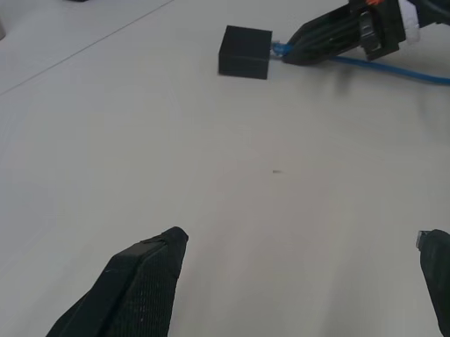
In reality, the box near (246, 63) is 4 centimeters wide.
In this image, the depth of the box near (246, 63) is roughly 29 centimeters.
